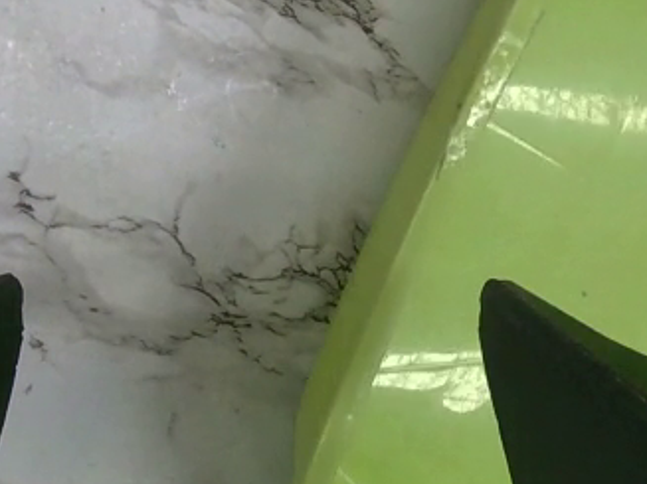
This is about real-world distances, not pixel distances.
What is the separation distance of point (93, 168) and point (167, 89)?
0.04 meters

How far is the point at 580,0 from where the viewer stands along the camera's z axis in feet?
0.94

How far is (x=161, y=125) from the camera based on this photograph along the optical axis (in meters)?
0.25

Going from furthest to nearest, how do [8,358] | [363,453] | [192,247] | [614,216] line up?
[614,216] → [363,453] → [192,247] → [8,358]

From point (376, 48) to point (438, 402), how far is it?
131mm

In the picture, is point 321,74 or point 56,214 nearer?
point 56,214

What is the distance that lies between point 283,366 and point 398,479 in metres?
0.06

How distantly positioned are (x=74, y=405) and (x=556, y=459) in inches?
7.12

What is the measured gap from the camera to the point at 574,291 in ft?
1.00

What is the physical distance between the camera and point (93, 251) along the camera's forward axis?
246 mm

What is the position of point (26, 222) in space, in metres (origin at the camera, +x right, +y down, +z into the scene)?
(-0.093, -0.006, 0.237)

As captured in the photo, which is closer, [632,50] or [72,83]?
[72,83]

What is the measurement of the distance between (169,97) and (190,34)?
22mm

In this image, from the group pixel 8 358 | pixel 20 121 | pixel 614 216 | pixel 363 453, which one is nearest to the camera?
pixel 8 358

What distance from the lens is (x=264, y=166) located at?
0.27 metres

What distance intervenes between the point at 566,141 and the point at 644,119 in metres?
0.04

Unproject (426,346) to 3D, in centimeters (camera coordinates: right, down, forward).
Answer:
(3.7, 3.8, 28.7)

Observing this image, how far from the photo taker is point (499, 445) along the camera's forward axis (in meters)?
0.30

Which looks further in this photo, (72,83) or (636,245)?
(636,245)

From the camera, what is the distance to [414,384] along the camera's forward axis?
0.941ft

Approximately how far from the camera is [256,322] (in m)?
0.27

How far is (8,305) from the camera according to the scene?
0.461 feet

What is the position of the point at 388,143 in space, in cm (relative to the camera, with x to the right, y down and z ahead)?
(2.4, -3.6, 28.3)
